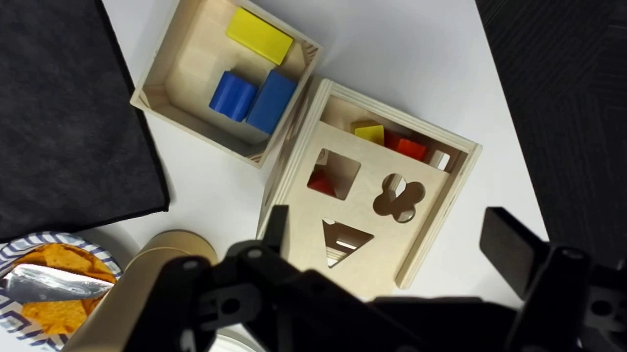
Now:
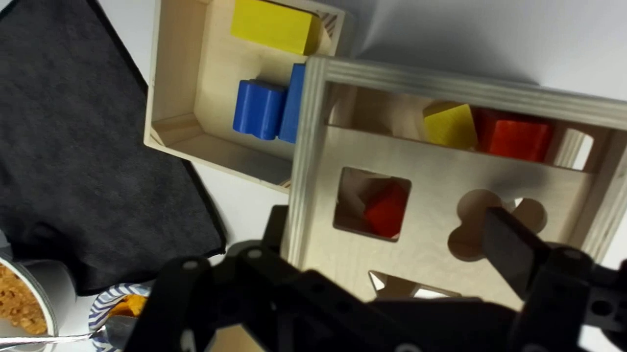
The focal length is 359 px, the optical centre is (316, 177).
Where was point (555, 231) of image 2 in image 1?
[428, 201]
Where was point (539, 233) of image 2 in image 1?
[420, 202]
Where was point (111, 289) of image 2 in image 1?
[31, 236]
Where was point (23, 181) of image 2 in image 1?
out of view
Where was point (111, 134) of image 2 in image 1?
[65, 84]
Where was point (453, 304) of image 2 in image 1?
on the gripper
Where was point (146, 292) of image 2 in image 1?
[75, 242]
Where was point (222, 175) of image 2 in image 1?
[177, 143]
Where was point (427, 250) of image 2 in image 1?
[361, 207]
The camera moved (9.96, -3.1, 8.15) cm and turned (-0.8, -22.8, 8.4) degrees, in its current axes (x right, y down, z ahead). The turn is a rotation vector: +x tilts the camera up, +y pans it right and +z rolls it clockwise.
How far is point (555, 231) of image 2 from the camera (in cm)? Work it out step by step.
Same point in image 1: (428, 201)
Lens distortion: small
With the camera's turn undone = (428, 201) rotated by (0.8, 22.8, -8.4) degrees = (621, 168)
Shift in x = 621 - 555 = 66 px
Pixels from centre = 621 - 316 = 305 px
Depth = (focal length * move right - pixels from centre * move ahead) / shift = (359 * 9.96 - 305 * 8.15) / 66 = (3575.64 - 2485.75) / 66 = 1089.89 / 66 = 16.5 cm
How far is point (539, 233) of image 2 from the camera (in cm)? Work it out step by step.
Same point in image 1: (420, 202)
Lens distortion: small
With the camera's turn undone = (420, 202) rotated by (0.8, 22.8, -8.4) degrees = (609, 171)
Shift in x = 609 - 539 = 70 px
Pixels from centre = 609 - 316 = 293 px
Depth = (focal length * move right - pixels from centre * move ahead) / shift = (359 * 9.96 - 293 * 8.15) / 70 = (3575.64 - 2387.95) / 70 = 1187.69 / 70 = 17.0 cm
